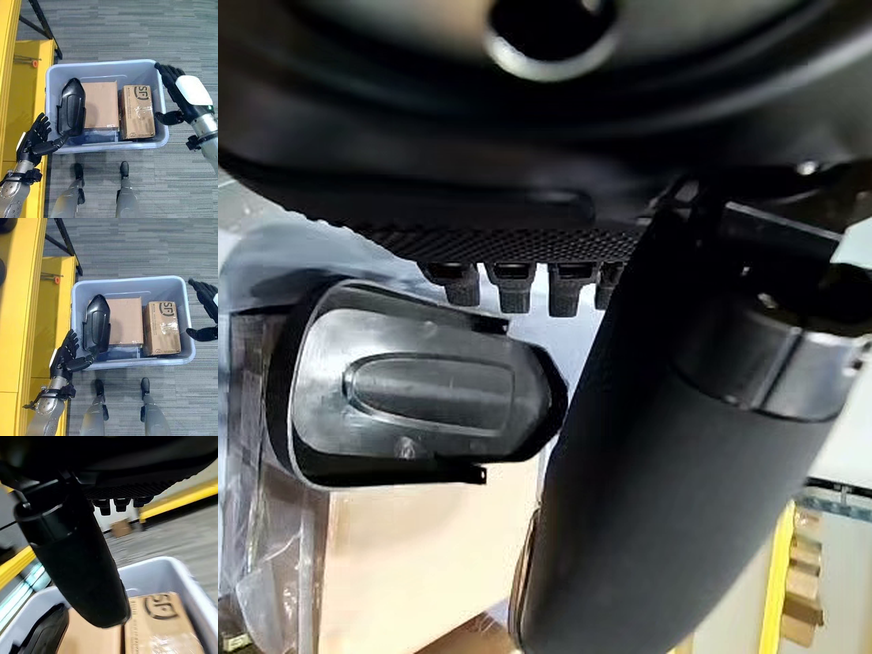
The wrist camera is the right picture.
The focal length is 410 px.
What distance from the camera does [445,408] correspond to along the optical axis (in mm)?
348

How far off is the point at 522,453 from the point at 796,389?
369mm

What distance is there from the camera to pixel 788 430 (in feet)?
0.22

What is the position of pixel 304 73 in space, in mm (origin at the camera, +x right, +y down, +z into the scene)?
(-28, -29, 48)

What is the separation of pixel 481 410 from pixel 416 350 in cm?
8.2

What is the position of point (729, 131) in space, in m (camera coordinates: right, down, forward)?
(0.021, -0.022, 0.048)

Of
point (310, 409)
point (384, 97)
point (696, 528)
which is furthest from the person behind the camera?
point (310, 409)

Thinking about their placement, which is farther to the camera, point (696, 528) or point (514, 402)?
point (514, 402)

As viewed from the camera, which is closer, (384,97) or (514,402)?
(384,97)

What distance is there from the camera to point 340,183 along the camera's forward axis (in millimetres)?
62

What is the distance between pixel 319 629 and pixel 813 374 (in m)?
0.39

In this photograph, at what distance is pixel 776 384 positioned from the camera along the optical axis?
62mm

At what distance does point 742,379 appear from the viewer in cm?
6.2

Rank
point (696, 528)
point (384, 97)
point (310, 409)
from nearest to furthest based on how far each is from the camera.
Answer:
point (384, 97) → point (696, 528) → point (310, 409)

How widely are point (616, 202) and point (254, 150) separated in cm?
5.0

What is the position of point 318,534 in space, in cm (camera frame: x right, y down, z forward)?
(-17.8, 16.3, 31.8)

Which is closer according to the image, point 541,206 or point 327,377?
point 541,206

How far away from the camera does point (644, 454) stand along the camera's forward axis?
0.07 metres

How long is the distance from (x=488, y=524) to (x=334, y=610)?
0.467 feet

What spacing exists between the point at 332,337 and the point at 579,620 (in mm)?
272

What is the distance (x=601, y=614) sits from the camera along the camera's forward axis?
93mm

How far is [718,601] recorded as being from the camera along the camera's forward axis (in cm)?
9.1

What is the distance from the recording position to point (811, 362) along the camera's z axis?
59 mm
